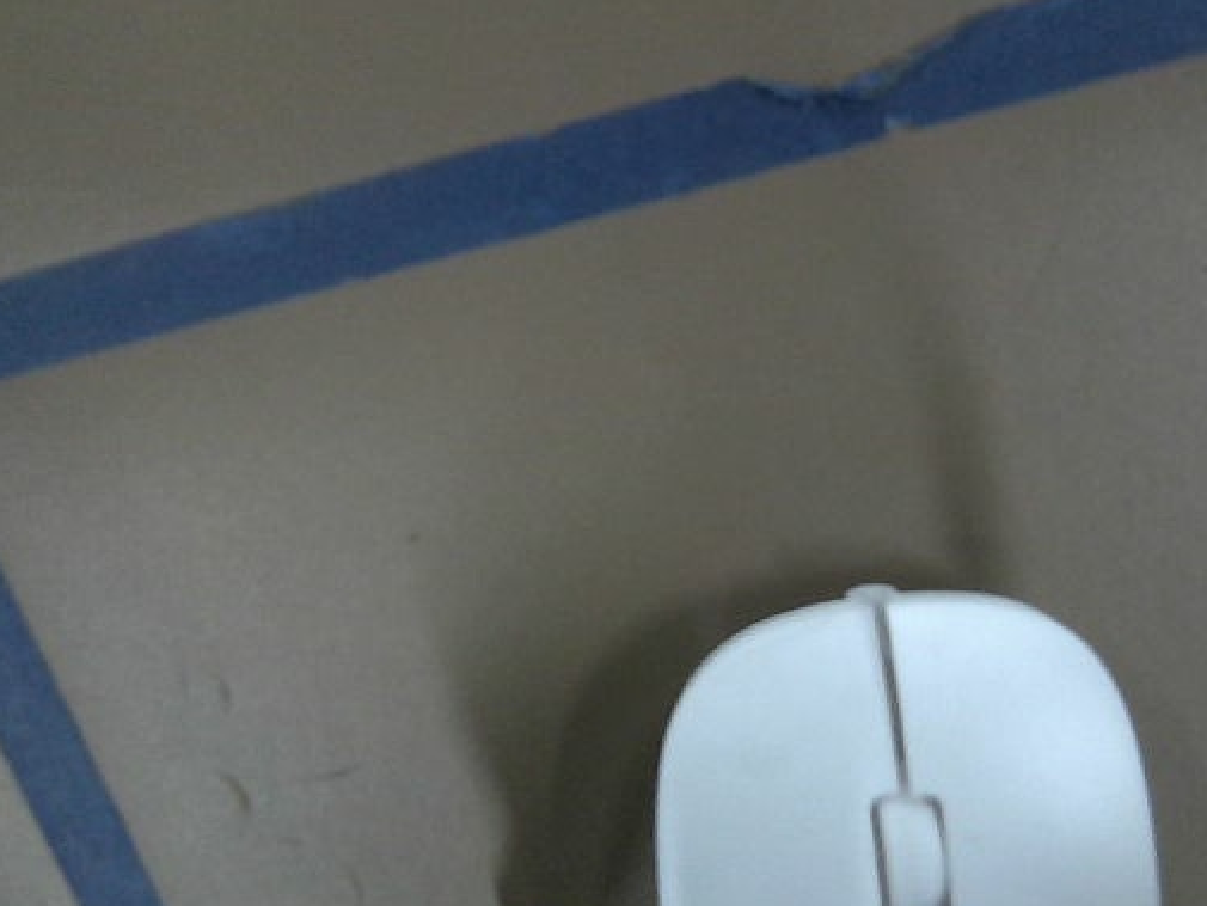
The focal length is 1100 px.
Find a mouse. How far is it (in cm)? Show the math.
Position in the image: (907, 861)
Opposite edges: (656, 854), (1155, 854)
Apparent size = 1155 − 656 = 499 px
Physical size ≈ 5.8 cm
Depth = focal length × physical size / apparent size = 1100 × 5.8 / 499 = 12.8 cm
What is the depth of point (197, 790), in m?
0.140
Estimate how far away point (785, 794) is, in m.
0.124
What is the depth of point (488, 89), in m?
0.120
